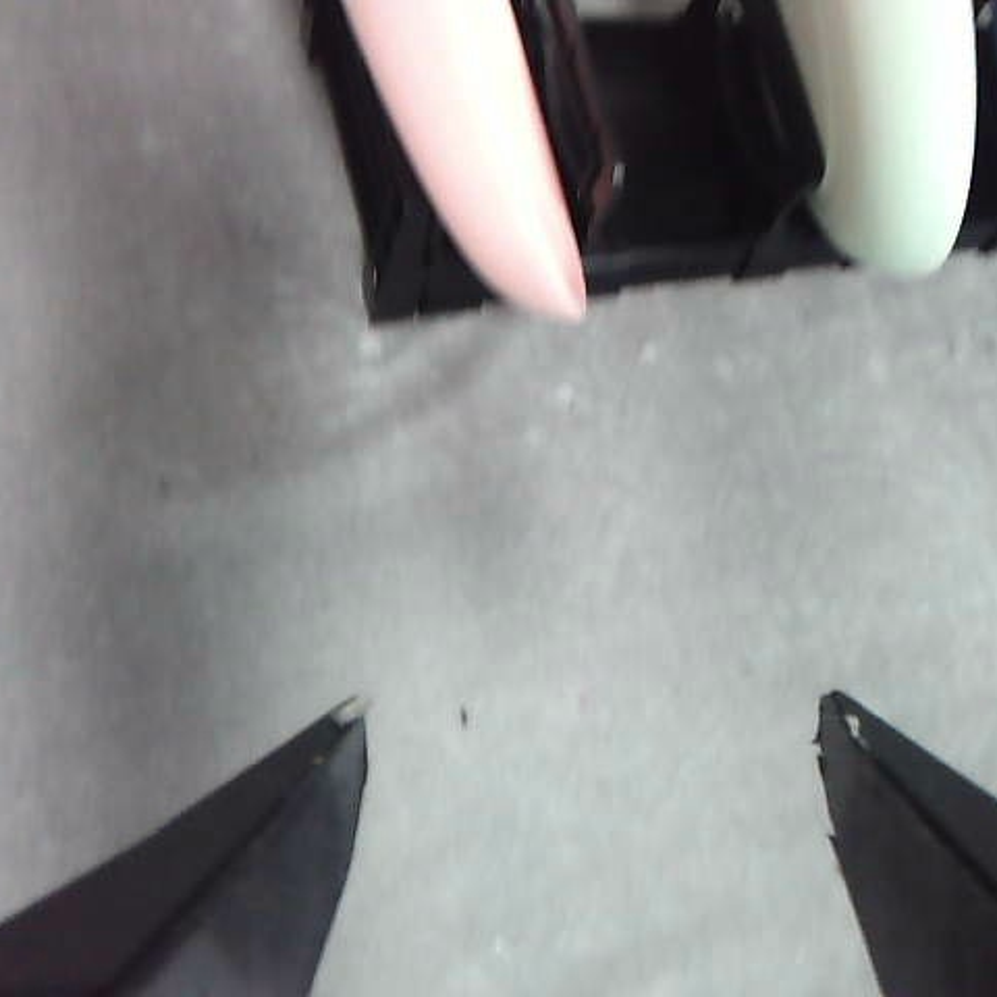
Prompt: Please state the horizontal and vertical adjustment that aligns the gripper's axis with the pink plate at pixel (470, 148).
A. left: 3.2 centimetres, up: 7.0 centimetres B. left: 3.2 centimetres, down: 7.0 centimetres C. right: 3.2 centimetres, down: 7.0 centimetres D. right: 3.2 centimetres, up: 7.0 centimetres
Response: A.

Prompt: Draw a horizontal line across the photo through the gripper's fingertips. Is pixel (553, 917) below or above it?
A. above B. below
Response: B.

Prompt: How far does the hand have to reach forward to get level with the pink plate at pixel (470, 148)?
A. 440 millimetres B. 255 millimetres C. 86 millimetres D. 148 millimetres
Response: D.

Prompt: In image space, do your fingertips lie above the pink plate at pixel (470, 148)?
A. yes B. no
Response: B.

